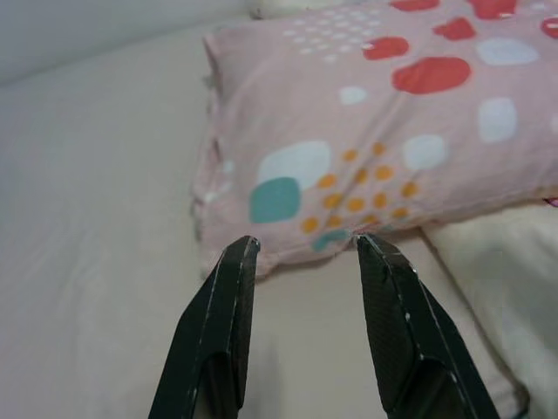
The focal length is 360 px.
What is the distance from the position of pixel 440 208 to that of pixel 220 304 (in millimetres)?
307

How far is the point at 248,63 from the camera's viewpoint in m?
0.432

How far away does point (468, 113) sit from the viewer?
329 millimetres

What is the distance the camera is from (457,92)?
337 mm

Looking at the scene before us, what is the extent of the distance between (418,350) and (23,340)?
1.508 feet

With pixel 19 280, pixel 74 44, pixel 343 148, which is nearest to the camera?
pixel 343 148

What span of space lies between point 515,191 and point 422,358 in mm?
341

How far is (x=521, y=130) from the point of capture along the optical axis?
12.75 inches

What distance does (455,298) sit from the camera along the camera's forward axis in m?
0.365

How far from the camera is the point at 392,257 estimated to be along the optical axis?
8.9cm

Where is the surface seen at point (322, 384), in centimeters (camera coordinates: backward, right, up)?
(-32.7, 3.8, -16.4)

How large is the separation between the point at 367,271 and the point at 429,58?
0.336 m

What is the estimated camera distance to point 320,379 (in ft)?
1.079

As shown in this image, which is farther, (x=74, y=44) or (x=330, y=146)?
(x=74, y=44)

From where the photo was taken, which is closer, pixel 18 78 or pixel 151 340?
pixel 151 340

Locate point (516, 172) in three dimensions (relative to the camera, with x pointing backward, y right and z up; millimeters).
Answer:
(-328, 219, 31)

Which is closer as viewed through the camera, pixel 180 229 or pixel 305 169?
pixel 305 169

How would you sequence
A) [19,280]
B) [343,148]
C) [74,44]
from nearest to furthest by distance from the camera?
[343,148], [19,280], [74,44]

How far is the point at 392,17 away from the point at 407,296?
0.446 meters

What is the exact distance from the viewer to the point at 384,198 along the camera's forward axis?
1.064 ft

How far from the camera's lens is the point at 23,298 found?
16.57 inches

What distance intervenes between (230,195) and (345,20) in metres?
0.270

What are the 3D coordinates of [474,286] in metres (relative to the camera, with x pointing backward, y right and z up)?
(-0.351, 0.192, -0.080)
